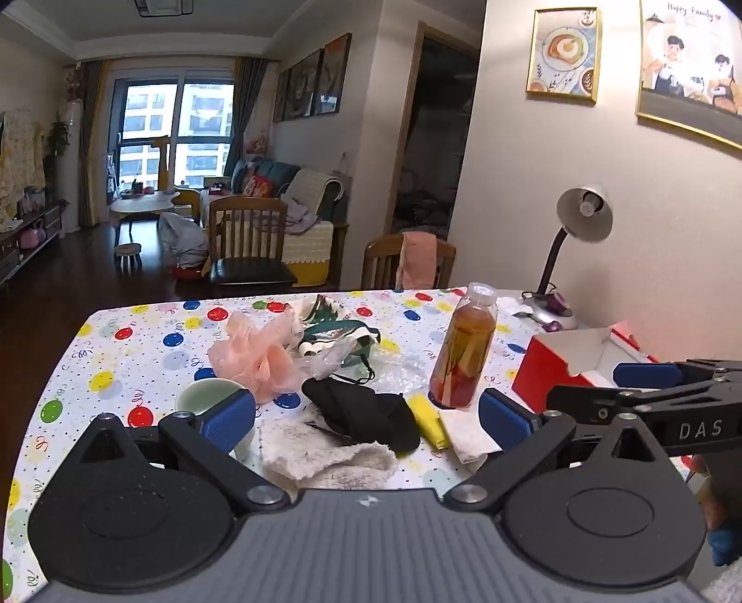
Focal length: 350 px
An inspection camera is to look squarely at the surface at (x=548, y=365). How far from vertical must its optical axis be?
88°
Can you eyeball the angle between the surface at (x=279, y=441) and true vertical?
78°
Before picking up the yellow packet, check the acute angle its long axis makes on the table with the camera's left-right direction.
66°
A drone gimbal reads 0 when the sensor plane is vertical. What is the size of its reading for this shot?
24°
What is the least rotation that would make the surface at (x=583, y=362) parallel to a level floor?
86°
